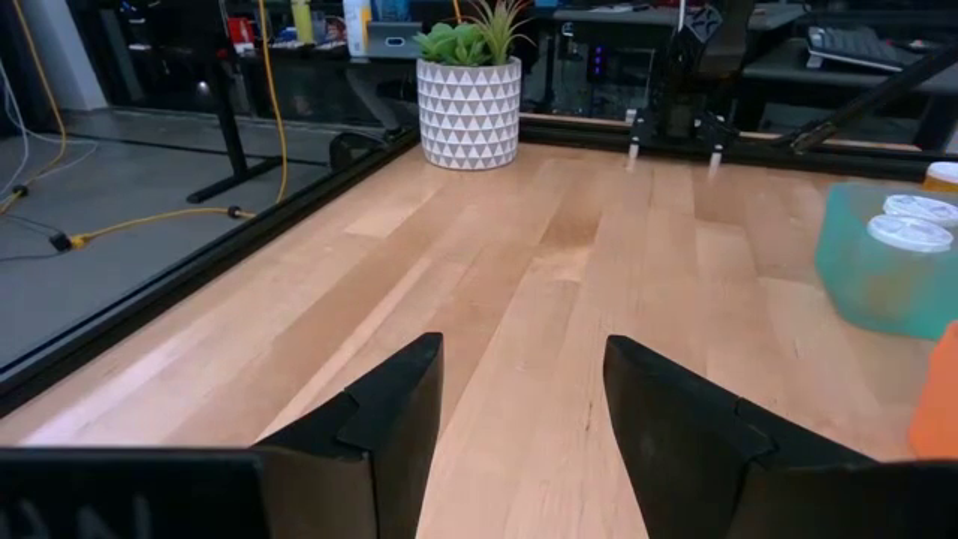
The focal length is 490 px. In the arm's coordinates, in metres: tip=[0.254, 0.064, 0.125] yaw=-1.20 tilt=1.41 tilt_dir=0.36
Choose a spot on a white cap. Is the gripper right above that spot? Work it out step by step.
White cap: at (913, 234)
Where the gripper would land: below the picture
Offset right in the picture ~ 0.280 m
Offset up in the picture ~ 0.206 m
Picture right, in the arm's axes = (cos(yaw), sin(yaw)) = (cos(-1.20), sin(-1.20)) = (0.362, -0.932)
Picture up, in the arm's axes = (-sin(yaw), cos(yaw)) = (0.932, 0.362)
Move = offset right * picture right + offset up * picture up = 0.280 * (0.362, -0.932) + 0.206 * (0.932, 0.362) = (0.293, -0.186) m
Goal = tip + move = (0.254, 0.064) + (0.293, -0.186) = (0.547, -0.122) m
Distance to move = sqrt(0.293**2 + (-0.186)**2) = 0.347 m
Lined up (within 0.02 m)? 0.347 >= 0.02, so no
